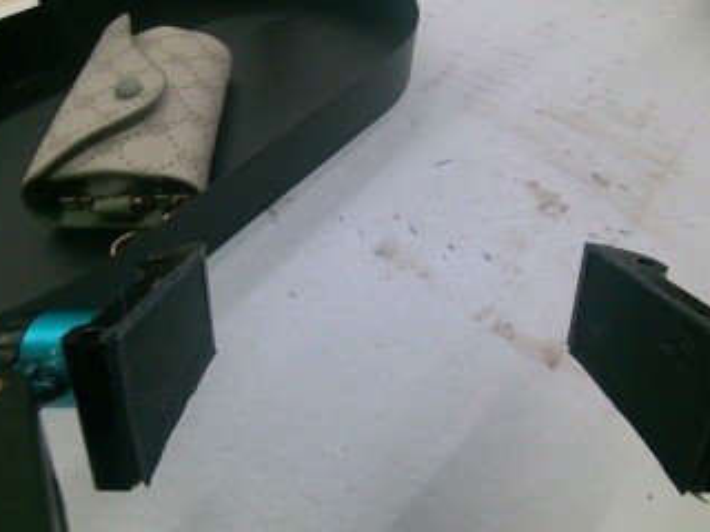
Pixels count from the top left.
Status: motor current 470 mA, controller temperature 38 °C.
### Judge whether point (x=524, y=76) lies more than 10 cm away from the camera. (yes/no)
Yes.

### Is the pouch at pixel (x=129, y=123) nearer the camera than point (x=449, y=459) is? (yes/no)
No.

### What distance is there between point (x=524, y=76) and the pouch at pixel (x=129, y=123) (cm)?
The pouch at pixel (x=129, y=123) lies at a distance from point (x=524, y=76) of about 21 cm.

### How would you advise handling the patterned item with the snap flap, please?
Grip its sides gently, without squashing it.

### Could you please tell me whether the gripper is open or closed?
It is open.

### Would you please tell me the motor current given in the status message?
The motor current is 470 mA.

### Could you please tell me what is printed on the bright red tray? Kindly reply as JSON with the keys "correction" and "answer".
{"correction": "The tray is dark, almost black, rather than bright red.", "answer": "No print is visible on it."}

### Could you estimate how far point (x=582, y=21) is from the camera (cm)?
The camera depth at point (x=582, y=21) is 32 cm.

